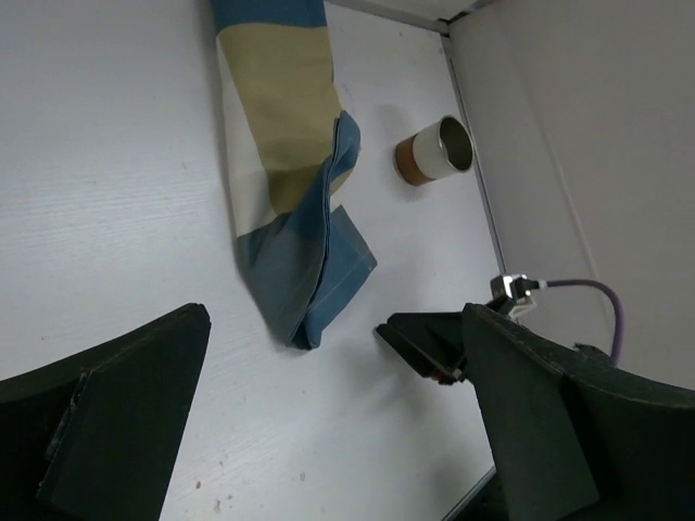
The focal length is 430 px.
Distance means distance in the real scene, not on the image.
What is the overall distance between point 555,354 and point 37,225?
0.35 m

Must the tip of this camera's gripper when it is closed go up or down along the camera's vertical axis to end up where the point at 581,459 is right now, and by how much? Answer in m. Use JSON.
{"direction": "down", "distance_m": 0.018}

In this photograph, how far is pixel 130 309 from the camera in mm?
342

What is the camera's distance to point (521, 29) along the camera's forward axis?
72.6 cm

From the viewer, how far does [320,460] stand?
44.3 cm

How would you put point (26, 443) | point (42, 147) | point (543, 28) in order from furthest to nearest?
point (543, 28) → point (42, 147) → point (26, 443)

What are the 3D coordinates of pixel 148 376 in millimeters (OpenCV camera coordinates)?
(-51, 28, 106)

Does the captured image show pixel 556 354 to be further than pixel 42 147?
No

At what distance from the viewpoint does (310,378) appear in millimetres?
447

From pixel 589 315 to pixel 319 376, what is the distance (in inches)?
21.14

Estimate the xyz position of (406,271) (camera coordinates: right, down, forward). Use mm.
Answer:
(75, 7, 573)

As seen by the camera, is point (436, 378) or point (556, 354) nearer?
point (556, 354)

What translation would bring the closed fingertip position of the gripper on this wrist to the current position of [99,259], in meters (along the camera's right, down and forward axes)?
(-0.192, -0.022, 0.183)

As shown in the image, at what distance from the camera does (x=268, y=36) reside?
1.392ft

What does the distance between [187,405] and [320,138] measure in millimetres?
384

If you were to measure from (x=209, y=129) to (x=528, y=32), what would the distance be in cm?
59.9

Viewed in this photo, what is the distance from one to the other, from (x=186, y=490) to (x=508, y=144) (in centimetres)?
72.7

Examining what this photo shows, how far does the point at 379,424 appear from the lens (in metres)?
0.50

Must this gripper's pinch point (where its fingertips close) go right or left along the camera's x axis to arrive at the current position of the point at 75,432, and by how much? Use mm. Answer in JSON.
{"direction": "left", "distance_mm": 46}

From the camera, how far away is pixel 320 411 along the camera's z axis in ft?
1.48

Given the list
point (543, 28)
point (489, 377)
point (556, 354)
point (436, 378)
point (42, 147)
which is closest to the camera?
point (556, 354)

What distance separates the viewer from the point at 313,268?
407 millimetres

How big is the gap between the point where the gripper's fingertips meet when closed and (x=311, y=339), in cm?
27.6

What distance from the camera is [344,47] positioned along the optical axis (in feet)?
1.84

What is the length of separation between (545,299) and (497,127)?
1.084 ft

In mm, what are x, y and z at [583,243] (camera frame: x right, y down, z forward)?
(401, -40, 726)

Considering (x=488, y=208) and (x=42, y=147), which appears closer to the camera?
(x=42, y=147)
